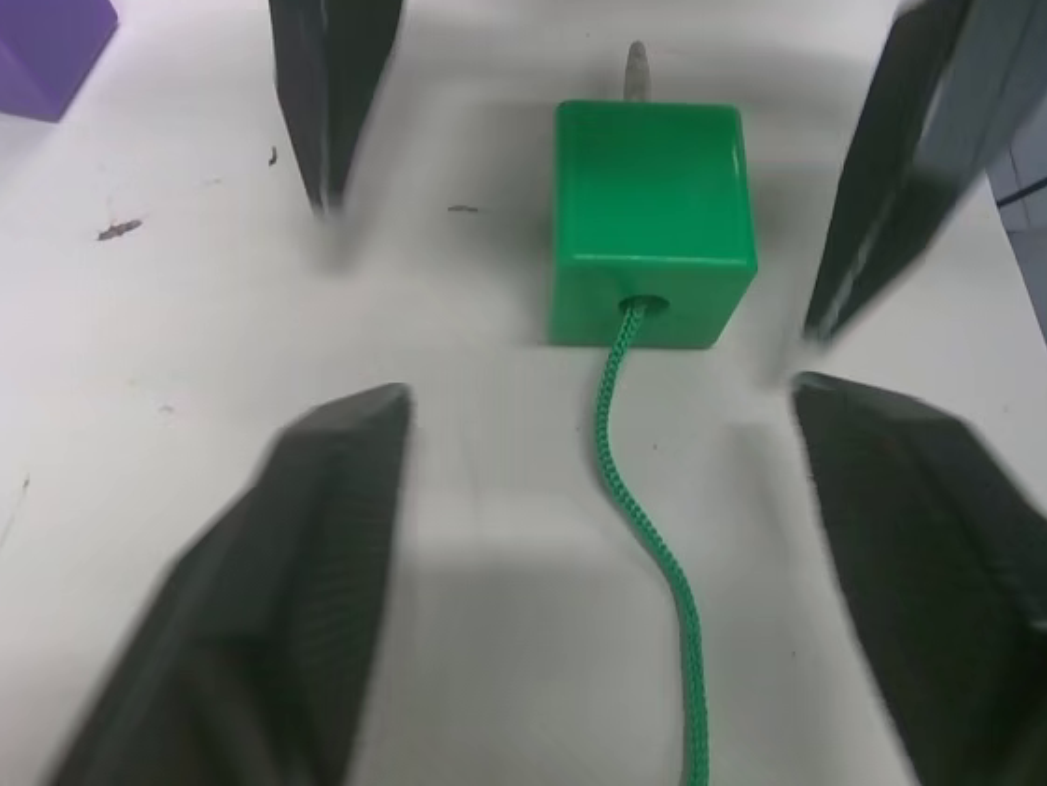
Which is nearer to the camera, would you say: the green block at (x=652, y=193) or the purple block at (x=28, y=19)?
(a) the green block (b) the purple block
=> (a) the green block
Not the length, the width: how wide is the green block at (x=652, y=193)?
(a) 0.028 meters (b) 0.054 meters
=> (a) 0.028 meters
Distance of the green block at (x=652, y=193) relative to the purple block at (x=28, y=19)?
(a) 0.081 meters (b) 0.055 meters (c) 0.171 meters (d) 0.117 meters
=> (d) 0.117 meters
